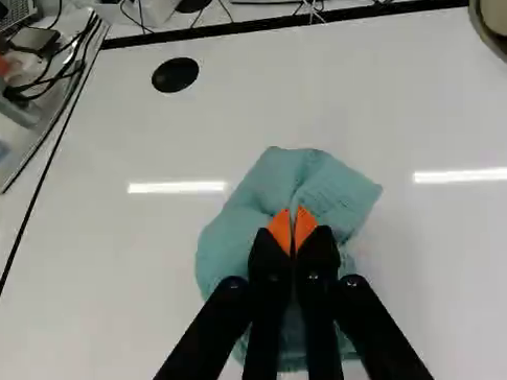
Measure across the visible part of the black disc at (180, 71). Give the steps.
Actual size ≈ 8.8 cm
Opposite edges: (153, 86), (198, 63)
Size in the image = √((198 − 153)² + (86 − 63)²) = 51 px
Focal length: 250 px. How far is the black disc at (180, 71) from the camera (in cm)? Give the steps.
Distance = focal length × actual size ÷ size in the image = 250 × 8.8 ÷ 51 = 43.1 cm
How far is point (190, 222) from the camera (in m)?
0.321
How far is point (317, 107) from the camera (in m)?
0.380
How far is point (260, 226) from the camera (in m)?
0.176
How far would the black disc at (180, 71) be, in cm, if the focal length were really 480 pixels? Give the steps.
Distance = focal length × actual size ÷ size in the image = 480 × 8.8 ÷ 51 = 82.8 cm
